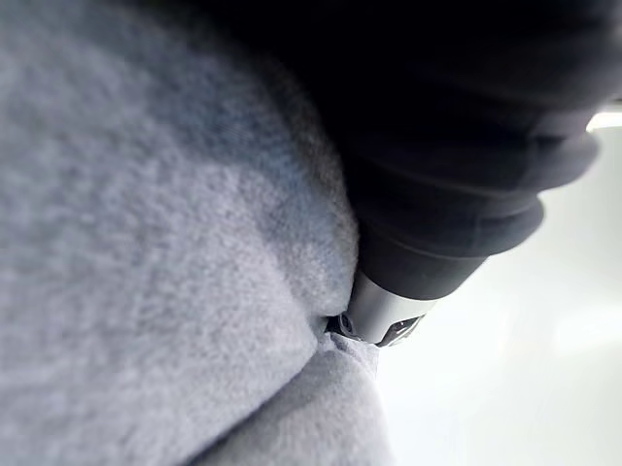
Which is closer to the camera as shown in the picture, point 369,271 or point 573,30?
point 573,30

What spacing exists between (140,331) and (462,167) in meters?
0.056

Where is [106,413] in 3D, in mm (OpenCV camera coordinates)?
(-24, 19, 33)

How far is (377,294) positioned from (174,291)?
51mm

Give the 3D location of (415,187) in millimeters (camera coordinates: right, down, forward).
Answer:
(21, -12, 64)

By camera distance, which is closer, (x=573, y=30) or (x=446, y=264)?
(x=573, y=30)

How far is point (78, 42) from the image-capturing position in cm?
2.9

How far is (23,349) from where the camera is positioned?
0.027 metres

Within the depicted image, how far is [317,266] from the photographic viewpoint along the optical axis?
6.1 centimetres

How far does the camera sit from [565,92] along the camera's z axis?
43 mm

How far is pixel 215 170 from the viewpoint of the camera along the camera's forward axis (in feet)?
0.134

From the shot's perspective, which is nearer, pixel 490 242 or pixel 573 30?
pixel 573 30

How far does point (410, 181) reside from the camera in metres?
0.064

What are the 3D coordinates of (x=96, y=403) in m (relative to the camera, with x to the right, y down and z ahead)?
(-0.024, 0.018, 0.032)

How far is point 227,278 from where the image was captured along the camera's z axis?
0.144 feet

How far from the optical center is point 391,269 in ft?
0.236

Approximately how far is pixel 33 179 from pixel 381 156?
5.2 cm

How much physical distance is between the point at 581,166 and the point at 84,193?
7.5 cm

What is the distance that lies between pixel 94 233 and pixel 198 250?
0.038 ft

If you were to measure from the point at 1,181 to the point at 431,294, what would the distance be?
0.078 meters

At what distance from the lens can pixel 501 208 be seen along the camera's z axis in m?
0.062
